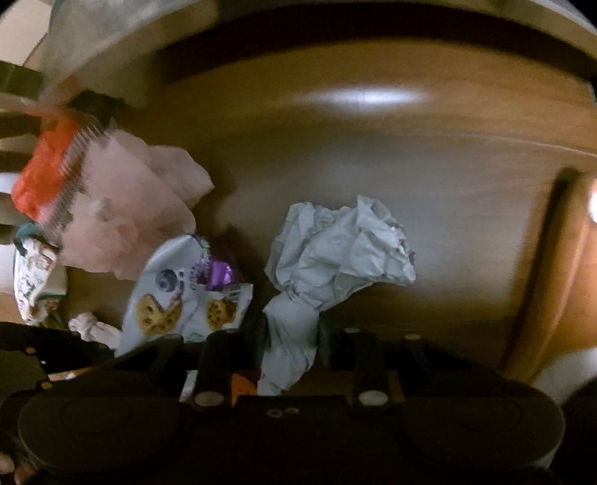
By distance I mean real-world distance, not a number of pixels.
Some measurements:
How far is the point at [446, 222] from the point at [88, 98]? It comes to 324 millimeters.
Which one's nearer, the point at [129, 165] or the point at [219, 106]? The nearer one is the point at [129, 165].
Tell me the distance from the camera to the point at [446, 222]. It's about 185 millimeters away.
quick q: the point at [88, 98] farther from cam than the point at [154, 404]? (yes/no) yes
